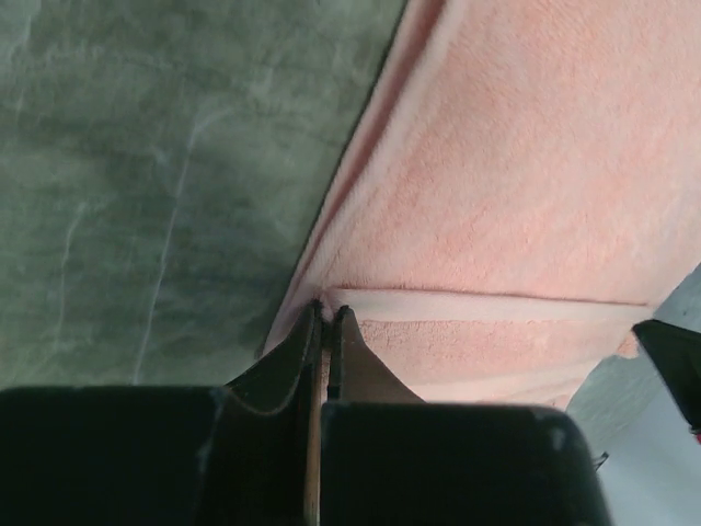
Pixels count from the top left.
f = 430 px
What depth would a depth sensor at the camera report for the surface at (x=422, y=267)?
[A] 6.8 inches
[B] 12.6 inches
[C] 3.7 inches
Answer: [A] 6.8 inches
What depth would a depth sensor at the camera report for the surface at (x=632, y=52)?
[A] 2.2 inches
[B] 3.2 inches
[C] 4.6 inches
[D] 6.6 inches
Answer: [D] 6.6 inches
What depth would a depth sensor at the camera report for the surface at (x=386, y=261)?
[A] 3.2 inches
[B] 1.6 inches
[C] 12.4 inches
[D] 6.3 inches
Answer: [D] 6.3 inches
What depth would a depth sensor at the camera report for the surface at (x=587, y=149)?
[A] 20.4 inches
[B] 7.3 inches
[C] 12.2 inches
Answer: [B] 7.3 inches
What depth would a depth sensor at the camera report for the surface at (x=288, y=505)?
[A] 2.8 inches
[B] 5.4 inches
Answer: [A] 2.8 inches
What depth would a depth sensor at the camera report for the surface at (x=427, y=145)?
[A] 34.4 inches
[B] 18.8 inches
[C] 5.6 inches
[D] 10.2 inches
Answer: [C] 5.6 inches
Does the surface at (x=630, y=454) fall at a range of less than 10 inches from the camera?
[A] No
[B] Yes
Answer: [A] No
